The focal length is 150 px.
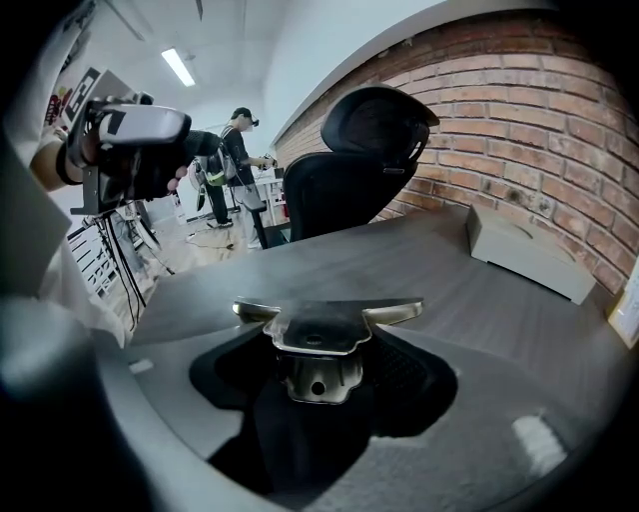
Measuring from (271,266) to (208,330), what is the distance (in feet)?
0.340

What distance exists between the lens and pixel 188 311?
0.127 metres

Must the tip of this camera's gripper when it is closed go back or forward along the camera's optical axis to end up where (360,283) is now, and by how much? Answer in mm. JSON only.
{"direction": "forward", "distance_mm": 47}

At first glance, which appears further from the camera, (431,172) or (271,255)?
(431,172)

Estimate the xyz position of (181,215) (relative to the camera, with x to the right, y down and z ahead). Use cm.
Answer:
(-343.1, -91.8, 288.4)

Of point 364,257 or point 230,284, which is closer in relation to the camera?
point 230,284

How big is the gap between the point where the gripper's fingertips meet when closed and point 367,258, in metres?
0.117

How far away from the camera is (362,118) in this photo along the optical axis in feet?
0.815

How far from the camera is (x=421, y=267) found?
0.164 m

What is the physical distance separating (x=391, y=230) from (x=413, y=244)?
55mm

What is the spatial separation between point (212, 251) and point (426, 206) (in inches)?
91.38

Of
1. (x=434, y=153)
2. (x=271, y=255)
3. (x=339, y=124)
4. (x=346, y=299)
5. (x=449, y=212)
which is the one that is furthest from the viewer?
(x=434, y=153)

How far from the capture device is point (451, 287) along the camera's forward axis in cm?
13.0

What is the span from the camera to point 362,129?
0.269 meters

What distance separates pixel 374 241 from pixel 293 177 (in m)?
0.206

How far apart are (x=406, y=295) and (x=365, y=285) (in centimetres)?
4.2

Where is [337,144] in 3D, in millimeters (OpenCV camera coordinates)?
(38, -233, 283)

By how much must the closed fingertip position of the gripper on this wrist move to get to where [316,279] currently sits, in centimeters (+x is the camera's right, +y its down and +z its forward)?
(0.2, -2.4, 5.8)

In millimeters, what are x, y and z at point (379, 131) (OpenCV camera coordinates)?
(133, -271, 271)

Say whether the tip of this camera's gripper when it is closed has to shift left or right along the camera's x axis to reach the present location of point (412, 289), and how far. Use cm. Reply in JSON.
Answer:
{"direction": "right", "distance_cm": 10.1}

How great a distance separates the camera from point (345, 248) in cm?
21.5

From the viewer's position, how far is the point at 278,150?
2.828 metres

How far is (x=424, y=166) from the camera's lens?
1.560 ft

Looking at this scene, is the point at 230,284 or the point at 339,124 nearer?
the point at 230,284

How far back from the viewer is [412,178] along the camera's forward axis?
545 mm

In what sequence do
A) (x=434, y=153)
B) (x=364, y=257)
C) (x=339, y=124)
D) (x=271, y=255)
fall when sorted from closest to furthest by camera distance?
1. (x=364, y=257)
2. (x=271, y=255)
3. (x=339, y=124)
4. (x=434, y=153)

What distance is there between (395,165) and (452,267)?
27.4 centimetres
